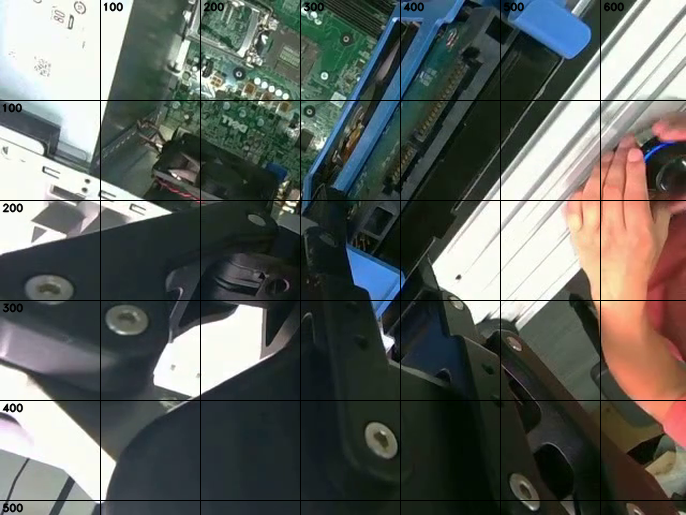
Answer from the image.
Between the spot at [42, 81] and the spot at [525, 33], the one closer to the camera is the spot at [525, 33].
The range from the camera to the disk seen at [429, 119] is 11.9 cm.
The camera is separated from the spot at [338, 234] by 12.6 cm.
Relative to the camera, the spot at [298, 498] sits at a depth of 6.1 cm.
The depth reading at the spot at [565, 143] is 47.2 cm.
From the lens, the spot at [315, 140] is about 44.4 cm away.
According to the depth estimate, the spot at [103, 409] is 6.6 cm from the camera.
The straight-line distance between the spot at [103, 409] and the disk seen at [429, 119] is 10.2 cm.
